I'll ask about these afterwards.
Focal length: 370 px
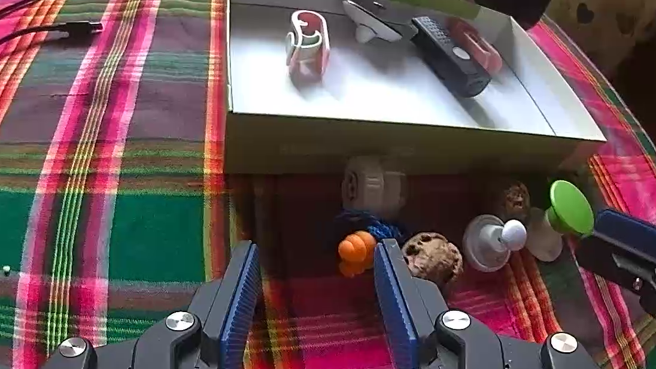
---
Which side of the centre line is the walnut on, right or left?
right

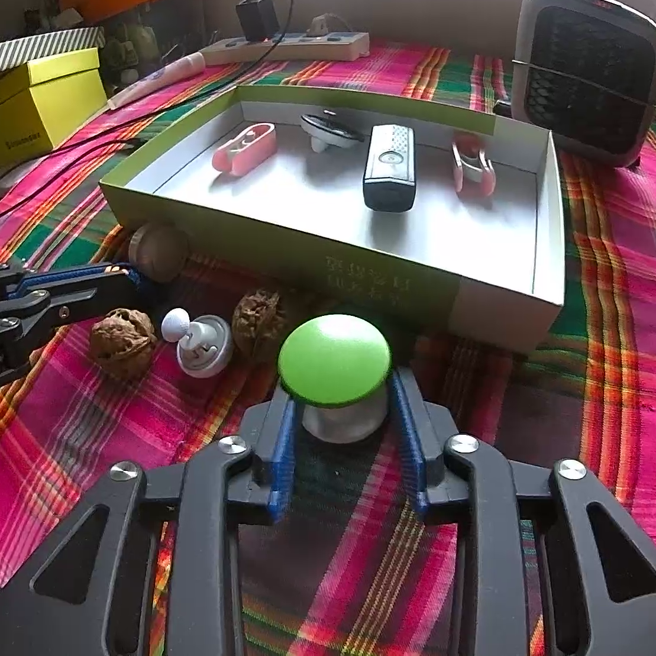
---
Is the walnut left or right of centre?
left

